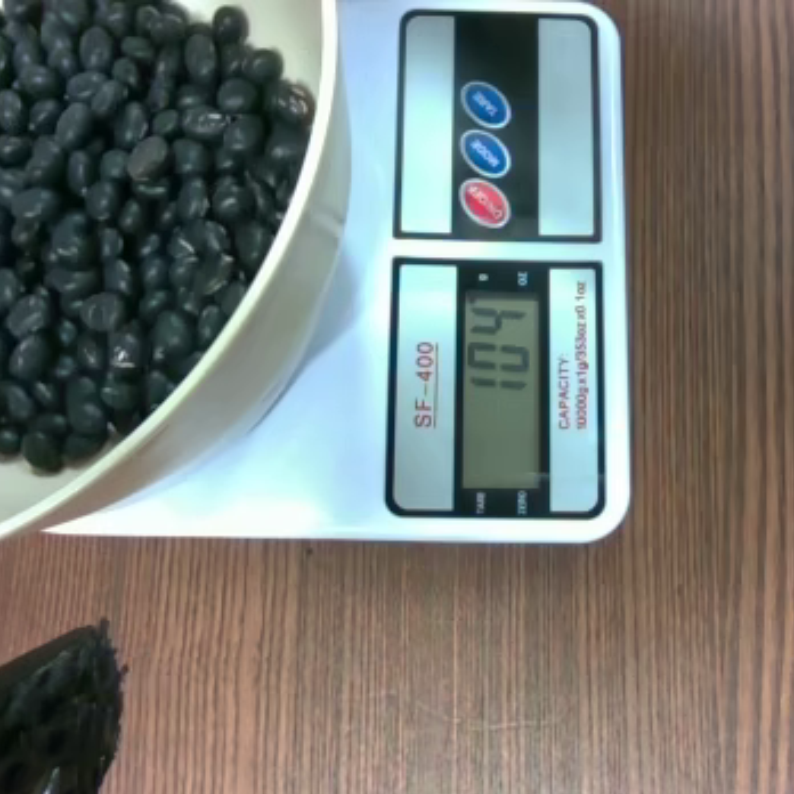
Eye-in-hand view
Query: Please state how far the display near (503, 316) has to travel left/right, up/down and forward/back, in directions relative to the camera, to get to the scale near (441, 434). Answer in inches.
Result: 0.6 in left, 1.2 in down, 0.2 in back
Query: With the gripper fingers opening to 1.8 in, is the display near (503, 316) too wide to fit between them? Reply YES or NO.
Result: NO
